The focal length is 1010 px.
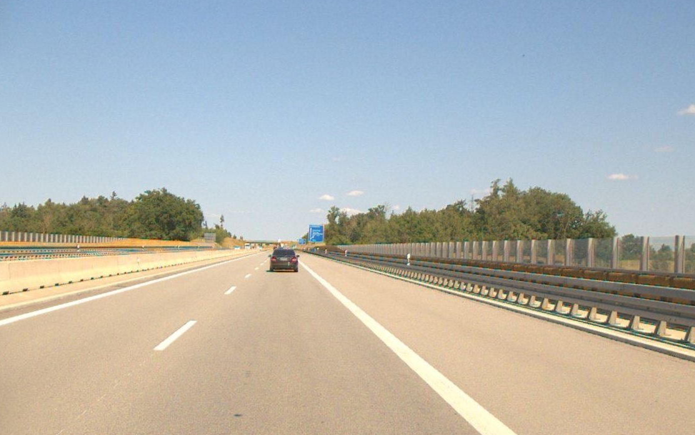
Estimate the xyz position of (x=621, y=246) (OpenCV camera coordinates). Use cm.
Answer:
(657, 68, 2454)

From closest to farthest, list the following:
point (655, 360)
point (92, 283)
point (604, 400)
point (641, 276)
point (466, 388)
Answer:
point (604, 400), point (466, 388), point (655, 360), point (641, 276), point (92, 283)

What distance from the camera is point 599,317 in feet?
70.5

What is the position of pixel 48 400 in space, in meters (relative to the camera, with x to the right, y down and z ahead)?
(-3.01, 1.75, 10.02)

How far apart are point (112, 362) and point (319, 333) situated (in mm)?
5530

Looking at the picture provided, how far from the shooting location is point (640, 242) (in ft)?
75.1

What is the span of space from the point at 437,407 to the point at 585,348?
260 inches

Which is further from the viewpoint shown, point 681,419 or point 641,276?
point 641,276

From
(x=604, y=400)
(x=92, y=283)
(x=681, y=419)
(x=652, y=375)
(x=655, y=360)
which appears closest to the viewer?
(x=681, y=419)

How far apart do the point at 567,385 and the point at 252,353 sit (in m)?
5.02

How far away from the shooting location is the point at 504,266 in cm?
3599

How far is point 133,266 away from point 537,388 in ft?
132

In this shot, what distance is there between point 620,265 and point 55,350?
14.7 meters

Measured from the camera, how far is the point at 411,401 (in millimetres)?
10353

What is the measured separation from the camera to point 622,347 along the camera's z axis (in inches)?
626

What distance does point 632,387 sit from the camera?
37.3 feet

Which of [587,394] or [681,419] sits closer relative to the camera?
[681,419]

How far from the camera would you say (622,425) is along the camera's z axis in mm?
8948

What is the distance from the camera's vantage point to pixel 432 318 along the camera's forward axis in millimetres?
21797

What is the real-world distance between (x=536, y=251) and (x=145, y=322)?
1597cm

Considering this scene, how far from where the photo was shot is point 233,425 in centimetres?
870

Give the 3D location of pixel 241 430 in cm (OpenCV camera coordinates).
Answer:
(-90, 172, 849)

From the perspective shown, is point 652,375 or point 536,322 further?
point 536,322
